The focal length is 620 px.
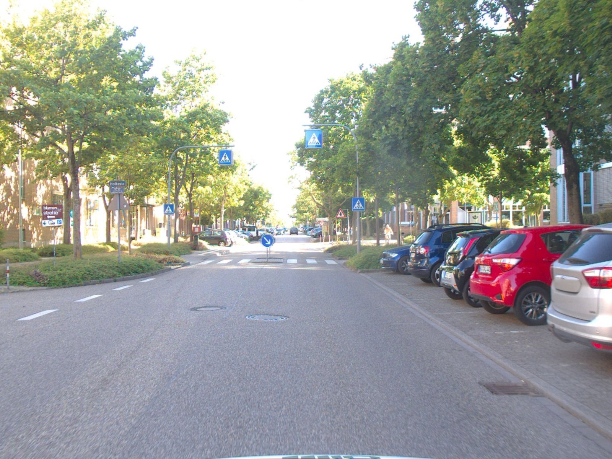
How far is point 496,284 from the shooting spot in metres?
9.99

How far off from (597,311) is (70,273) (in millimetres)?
16895

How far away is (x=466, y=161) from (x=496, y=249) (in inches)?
569

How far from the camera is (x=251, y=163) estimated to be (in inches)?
3022

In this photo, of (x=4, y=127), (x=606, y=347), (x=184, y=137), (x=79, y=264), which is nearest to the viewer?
(x=606, y=347)

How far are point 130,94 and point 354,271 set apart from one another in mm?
10575

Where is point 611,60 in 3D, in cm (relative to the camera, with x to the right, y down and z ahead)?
(484, -255, 983)

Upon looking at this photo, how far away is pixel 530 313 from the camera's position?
31.9 feet

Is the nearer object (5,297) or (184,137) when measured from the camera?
(5,297)

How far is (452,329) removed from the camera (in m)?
9.73

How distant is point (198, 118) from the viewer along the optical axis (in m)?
38.2

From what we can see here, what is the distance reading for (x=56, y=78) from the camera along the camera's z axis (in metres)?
21.5

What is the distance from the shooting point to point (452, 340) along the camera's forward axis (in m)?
8.69

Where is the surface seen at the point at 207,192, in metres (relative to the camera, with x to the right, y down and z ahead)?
(-10.05, -3.60, 62.99)

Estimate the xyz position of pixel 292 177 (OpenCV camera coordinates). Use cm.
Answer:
(-163, -584, 7232)

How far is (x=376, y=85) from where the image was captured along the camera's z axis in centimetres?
1860

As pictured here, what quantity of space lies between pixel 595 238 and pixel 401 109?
1155 cm

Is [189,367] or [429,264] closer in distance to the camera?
[189,367]

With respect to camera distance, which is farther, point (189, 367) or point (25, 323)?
point (25, 323)

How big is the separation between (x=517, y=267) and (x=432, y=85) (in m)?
11.3

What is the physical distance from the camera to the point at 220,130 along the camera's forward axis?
41.2 metres

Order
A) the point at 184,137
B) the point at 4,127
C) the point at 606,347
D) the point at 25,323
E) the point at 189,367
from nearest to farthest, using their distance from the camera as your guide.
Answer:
the point at 606,347 < the point at 189,367 < the point at 25,323 < the point at 4,127 < the point at 184,137

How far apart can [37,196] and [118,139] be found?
70.6 feet
